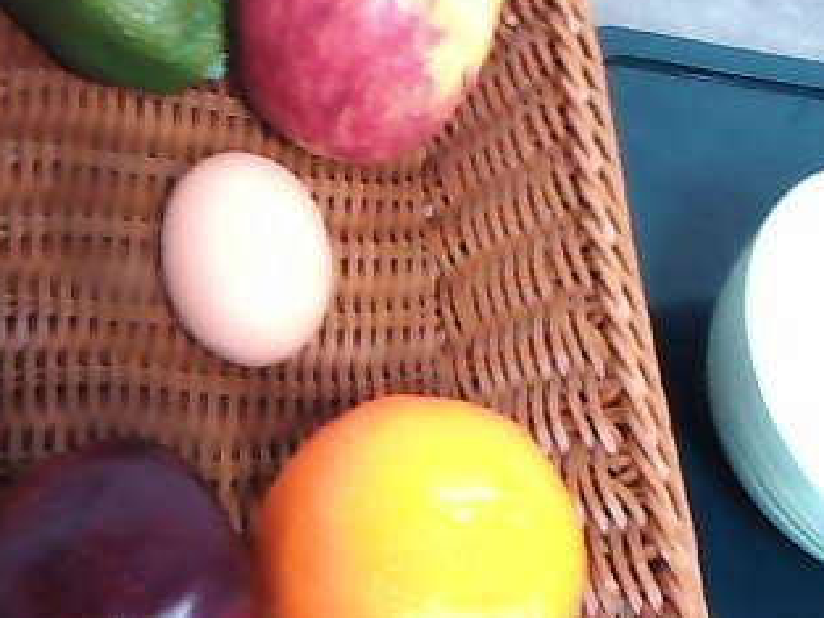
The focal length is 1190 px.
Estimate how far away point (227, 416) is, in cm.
32.0
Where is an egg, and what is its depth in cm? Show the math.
Location: (246, 251)
Edges: (247, 153), (247, 364)
Size in the image = 364 − 153 = 211 px
Real size ≈ 5.5 cm
Distance = focal length × real size / size in the image = 1190 × 5.5 / 211 = 31.0 cm
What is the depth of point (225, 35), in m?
0.326
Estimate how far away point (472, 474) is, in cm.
26.8
